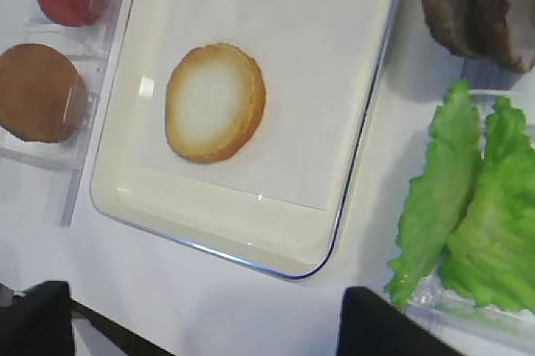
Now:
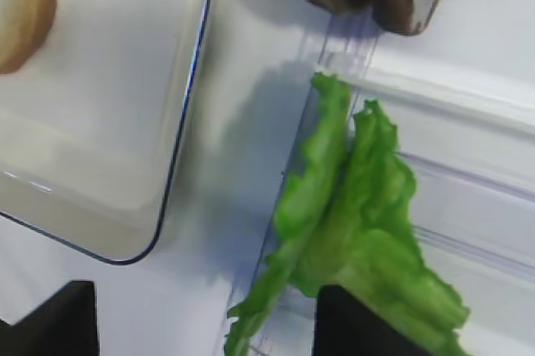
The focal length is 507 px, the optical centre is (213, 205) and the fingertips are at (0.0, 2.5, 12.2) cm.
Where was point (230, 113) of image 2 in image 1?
[389, 167]
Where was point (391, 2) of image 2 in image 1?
[494, 30]
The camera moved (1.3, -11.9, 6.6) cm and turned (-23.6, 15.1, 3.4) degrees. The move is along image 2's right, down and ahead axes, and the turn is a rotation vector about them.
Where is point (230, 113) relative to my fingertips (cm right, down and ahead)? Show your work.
Match in image 1: (389, 167)
Lens distortion: small
With the camera's turn undone = (389, 167) rotated by (23.6, -15.1, -3.4) degrees = (251, -63)
Parallax in y = -63 - 113 = -176 px
Pixels from centre = -63 - 205 = -268 px
Depth = (focal length * move down - pixels from centre * move ahead) / parallax = (507 * (-11.9) - (-268) * 6.6) / (-176) = (-6033.3 - (-1768.8)) / (-176) = -4264.5 / (-176) = 24.2 cm
Right of the camera = (x - centre x) * depth / focal length = (230 - 213) * 24.2 / 507 = 0.8 cm
Down from the camera = (y - centre y) * depth / focal length = (113 - 205) * 24.2 / 507 = -4.4 cm
Offset = (right, down, depth) - fingertips = (0.8, -4.4, 24.2) - (0.0, 2.5, 12.2) = (0.8, -6.9, 12.0) cm
Between the fingers? no
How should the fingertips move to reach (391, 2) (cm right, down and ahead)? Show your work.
Match in image 1: (494, 30)
Lens distortion: small
With the camera's turn undone = (494, 30) rotated by (23.6, -15.1, -3.4) degrees = (368, -237)
Parallax in y = -237 - 2 = -239 px
Pixels from centre = -237 - 205 = -442 px
Depth = (focal length * move down - pixels from centre * move ahead) / parallax = (507 * (-11.9) - (-442) * 6.6) / (-239) = (-6033.3 - (-2917.2)) / (-239) = -3116.1 / (-239) = 13.0 cm
Right of the camera = (x - centre x) * depth / focal length = (391 - 213) * 13.0 / 507 = 4.6 cm
Down from the camera = (y - centre y) * depth / focal length = (2 - 205) * 13.0 / 507 = -5.2 cm
Offset = (right, down, depth) - fingertips = (4.6, -5.2, 13.0) - (0.0, 2.5, 12.2) = (4.6, -7.7, 0.8) cm
Between the fingers? no
